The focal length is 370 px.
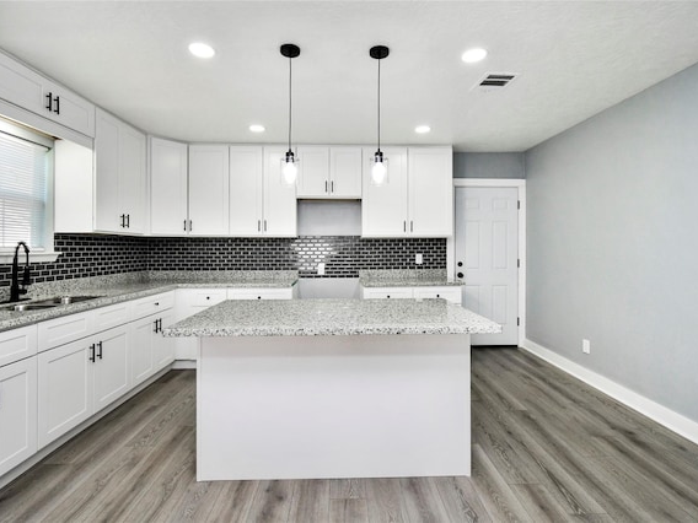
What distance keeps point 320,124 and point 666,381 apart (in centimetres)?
346

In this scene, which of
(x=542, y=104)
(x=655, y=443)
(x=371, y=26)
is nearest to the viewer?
(x=371, y=26)

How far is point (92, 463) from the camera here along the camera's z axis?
2180 mm

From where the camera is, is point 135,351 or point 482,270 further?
point 482,270

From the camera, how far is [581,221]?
11.6ft

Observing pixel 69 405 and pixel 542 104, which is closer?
pixel 69 405

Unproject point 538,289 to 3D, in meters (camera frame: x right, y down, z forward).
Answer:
(2.21, 0.32, 4.29)

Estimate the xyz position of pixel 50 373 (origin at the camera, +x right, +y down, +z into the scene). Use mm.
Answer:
(-1772, 668, 2206)

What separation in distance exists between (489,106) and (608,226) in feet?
4.84

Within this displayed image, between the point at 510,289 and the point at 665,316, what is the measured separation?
1963mm

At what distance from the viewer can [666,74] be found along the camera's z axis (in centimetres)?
256

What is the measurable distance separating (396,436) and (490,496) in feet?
1.77

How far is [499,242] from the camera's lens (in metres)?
4.61

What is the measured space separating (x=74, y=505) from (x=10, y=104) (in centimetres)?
233

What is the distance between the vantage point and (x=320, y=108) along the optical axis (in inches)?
123

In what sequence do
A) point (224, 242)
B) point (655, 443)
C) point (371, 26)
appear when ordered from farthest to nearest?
point (224, 242) → point (655, 443) → point (371, 26)

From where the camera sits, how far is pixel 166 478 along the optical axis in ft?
6.67

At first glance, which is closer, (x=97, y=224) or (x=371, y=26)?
(x=371, y=26)

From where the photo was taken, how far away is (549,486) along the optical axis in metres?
1.95

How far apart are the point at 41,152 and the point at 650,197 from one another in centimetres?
471

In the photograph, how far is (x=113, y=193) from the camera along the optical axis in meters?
3.35

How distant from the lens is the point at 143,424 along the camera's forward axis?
268cm

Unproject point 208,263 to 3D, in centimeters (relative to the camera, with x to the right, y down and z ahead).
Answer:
(-168, 2, 443)
